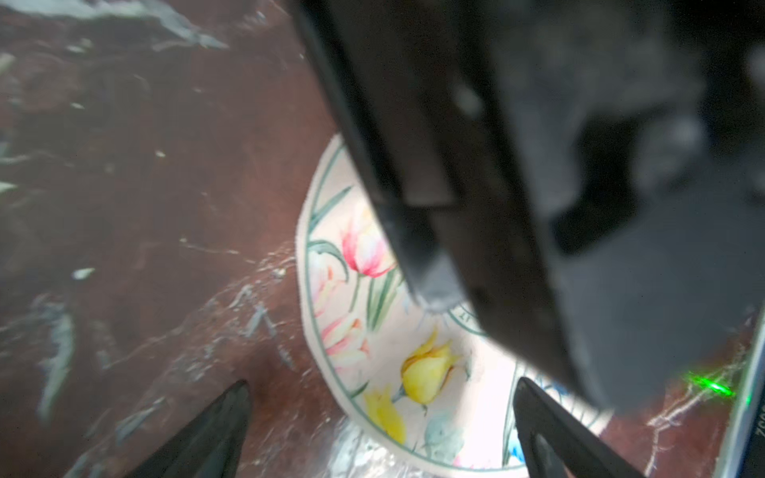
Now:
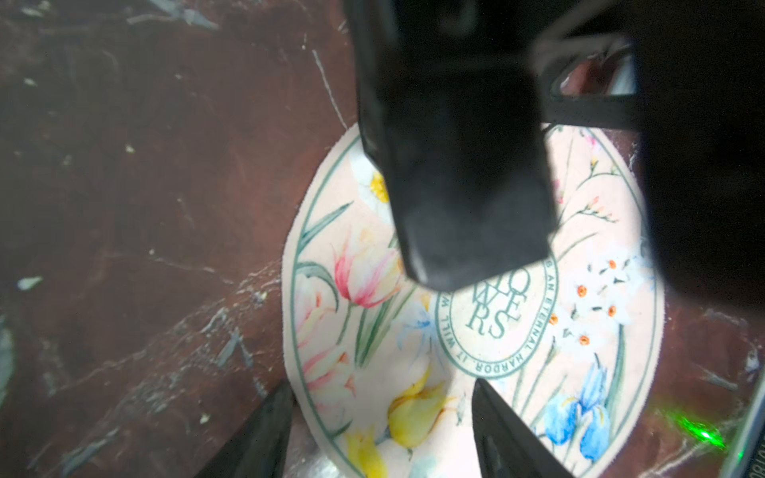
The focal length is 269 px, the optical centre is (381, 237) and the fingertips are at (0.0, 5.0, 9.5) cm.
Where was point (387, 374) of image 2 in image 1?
[397, 337]
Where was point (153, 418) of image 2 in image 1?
[193, 387]
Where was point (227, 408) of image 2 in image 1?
[257, 375]
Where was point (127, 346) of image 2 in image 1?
[166, 324]
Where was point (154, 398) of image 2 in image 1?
[192, 368]
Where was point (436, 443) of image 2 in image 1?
[448, 398]
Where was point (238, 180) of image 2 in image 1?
[253, 173]
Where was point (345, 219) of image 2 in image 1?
[348, 201]
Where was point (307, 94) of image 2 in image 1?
[308, 95]
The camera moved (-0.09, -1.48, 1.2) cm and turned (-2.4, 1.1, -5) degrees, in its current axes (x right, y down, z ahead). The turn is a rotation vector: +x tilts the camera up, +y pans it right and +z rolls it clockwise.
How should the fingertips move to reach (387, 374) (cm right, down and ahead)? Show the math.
Match in image 1: (397, 337)
Lens distortion: small
With the camera's turn undone = (397, 337) rotated by (2.4, -1.1, 5) degrees = (383, 325)
Disparity in y = 325 - 374 = -49 px
Pixels from centre = 325 - 237 = 88 px
Depth = (focal length × move down - pixels from centre × move ahead) / disparity = (269 × (-1.48) - 88 × 1.2) / (-49) = (-398.12 - 105.6) / (-49) = -503.72 / (-49) = 10.3 cm
Right of the camera ≈ 0.2 cm
Down from the camera ≈ 4.9 cm
Offset = (right, down, depth) - fingertips = (0.2, 4.9, 10.3) - (0.0, 5.0, 9.5) = (0.2, -0.1, 0.8) cm
Would closing now pinch that exact spot? maybe
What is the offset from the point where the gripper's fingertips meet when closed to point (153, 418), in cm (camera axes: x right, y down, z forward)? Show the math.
Match in image 1: (193, 387)
Lens distortion: small
With the camera's turn undone = (193, 387) rotated by (2.4, -1.1, 5) degrees = (177, 358)
Disparity in y = 358 - 418 = -60 px
Pixels from centre = 358 - 237 = 121 px
Depth = (focal length × move down - pixels from centre × move ahead) / disparity = (269 × (-1.48) - 121 × 1.2) / (-60) = (-398.12 - 145.2) / (-60) = -543.32 / (-60) = 9.1 cm
Right of the camera ≈ -7.7 cm
Down from the camera ≈ 5.8 cm
Offset = (right, down, depth) - fingertips = (-7.7, 5.8, 9.1) - (0.0, 5.0, 9.5) = (-7.7, 0.8, -0.4) cm
Would closing now pinch that exact spot? no
